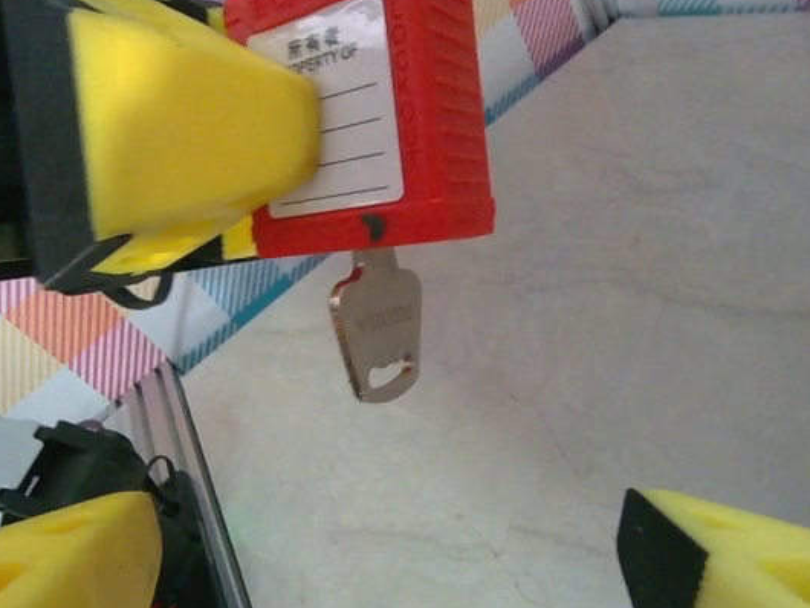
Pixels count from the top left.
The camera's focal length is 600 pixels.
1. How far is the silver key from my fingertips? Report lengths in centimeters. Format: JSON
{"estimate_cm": 3.1}
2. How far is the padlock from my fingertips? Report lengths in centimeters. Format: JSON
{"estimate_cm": 6.5}
